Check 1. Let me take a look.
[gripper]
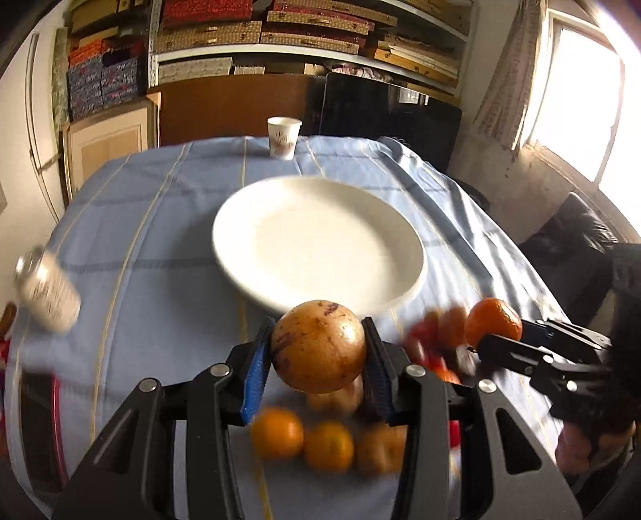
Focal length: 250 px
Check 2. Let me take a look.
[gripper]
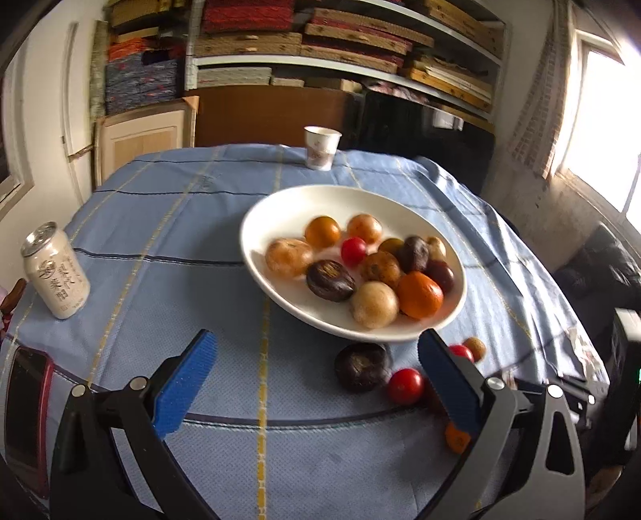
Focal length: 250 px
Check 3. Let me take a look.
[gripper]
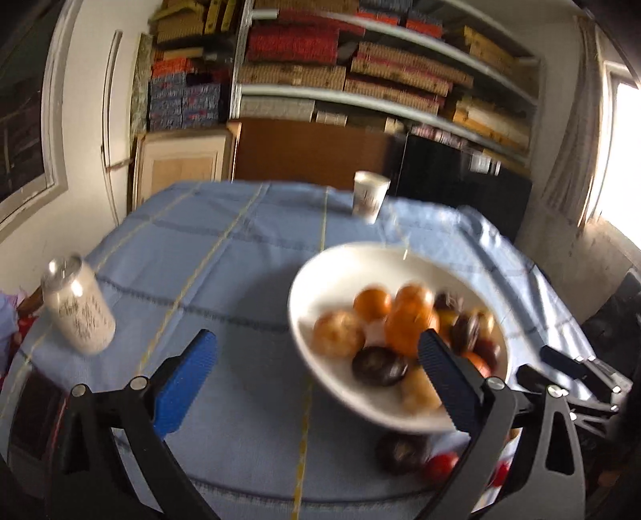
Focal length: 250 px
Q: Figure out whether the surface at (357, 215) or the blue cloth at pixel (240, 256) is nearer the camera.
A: The blue cloth at pixel (240, 256)
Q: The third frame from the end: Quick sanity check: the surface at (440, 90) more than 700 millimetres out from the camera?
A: Yes
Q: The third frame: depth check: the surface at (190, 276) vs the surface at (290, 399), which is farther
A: The surface at (190, 276)
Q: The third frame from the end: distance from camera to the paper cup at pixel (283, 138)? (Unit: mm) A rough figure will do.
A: 465 millimetres
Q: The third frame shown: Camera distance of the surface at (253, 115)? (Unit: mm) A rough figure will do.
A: 1120 millimetres
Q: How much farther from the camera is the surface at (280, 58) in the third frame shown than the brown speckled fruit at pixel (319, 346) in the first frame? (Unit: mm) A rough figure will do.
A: 773 millimetres
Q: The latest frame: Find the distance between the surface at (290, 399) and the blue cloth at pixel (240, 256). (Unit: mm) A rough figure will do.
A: 216 millimetres
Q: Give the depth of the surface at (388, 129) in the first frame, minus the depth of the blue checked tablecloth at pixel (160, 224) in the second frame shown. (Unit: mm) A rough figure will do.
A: 947 millimetres
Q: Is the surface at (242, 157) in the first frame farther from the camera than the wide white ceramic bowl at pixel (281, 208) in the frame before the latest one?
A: Yes
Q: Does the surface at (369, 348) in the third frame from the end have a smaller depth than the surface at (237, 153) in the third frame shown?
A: Yes
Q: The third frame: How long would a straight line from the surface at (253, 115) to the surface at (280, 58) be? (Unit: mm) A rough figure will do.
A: 355 millimetres
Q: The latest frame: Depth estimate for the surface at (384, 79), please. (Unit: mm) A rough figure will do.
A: 994 millimetres
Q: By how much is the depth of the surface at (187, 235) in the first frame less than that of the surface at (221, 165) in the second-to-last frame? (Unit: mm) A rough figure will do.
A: 166 millimetres
